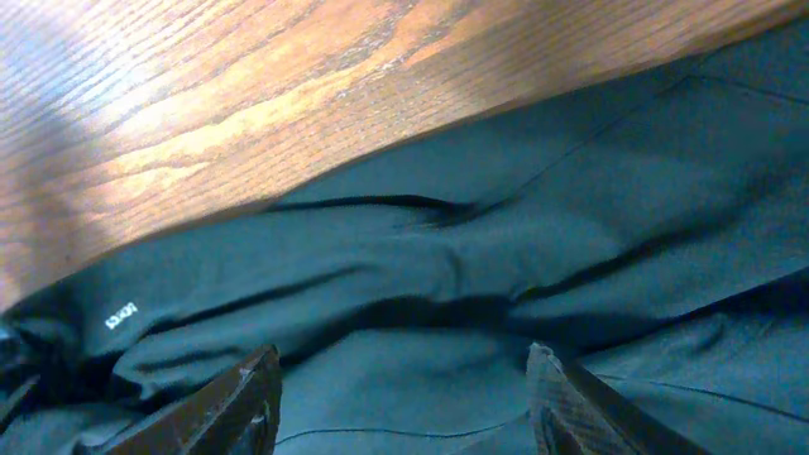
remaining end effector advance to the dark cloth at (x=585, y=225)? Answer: Approx. 9.9 cm.
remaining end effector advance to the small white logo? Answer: Approx. 16.7 cm.
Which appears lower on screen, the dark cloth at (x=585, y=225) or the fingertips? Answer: The fingertips.
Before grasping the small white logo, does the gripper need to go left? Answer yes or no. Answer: Yes.
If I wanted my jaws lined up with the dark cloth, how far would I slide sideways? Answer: 8.4 cm to the right.
